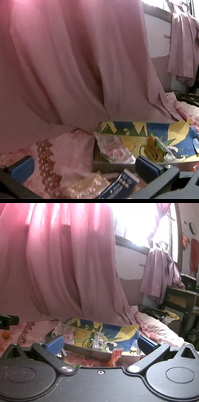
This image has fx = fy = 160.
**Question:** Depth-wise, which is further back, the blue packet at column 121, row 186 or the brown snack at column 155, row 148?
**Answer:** The brown snack.

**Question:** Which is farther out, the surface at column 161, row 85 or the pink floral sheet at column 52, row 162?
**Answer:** The surface at column 161, row 85.

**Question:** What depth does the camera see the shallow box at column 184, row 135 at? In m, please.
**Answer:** About 0.526 m.

